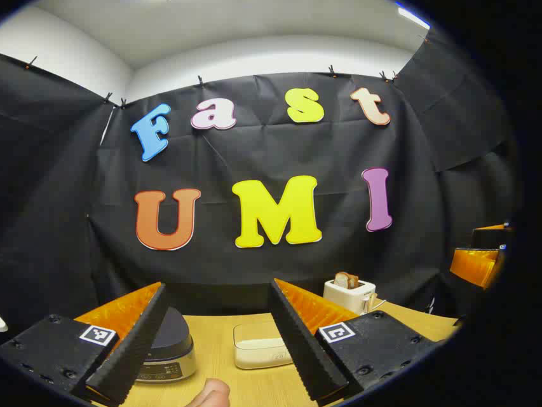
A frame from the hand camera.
| point column 279, row 74/point column 215, row 56 farther from lens | point column 215, row 56 |
| less depth (point column 173, row 55 vs point column 318, row 204) | point column 318, row 204 |
| distance camera to point column 74, row 313 (cm) | 42 |
| point column 173, row 55 → point column 76, row 130 length (cm) | 152 |
| point column 76, row 130 camera depth (cm) | 57 |
